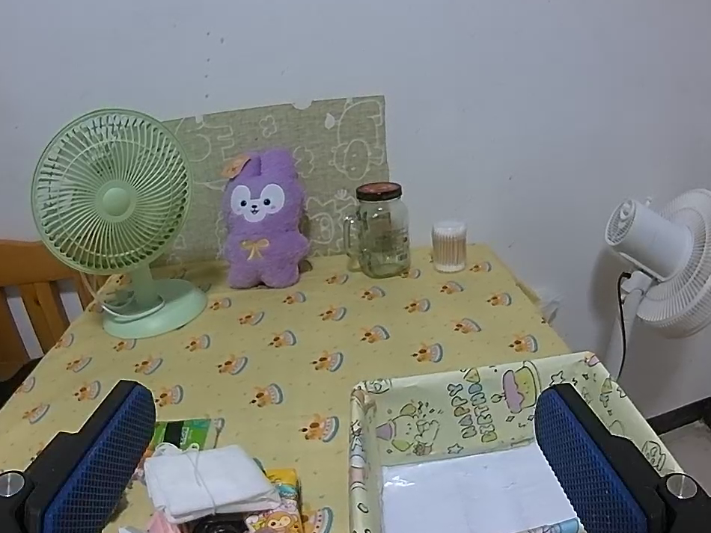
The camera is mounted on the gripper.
To tow the purple plush rabbit near [266, 244] over to the green desk fan near [112, 184], which way should the robot drag it, right or left?
Answer: Left.
Facing the same way as the lens, would the green desk fan near [112, 184] be off to your right or left?
Answer: Left.
The white cloth near [191, 484] lands on which side, right or left, if the image is flipped side-to-side?
Answer: Right.
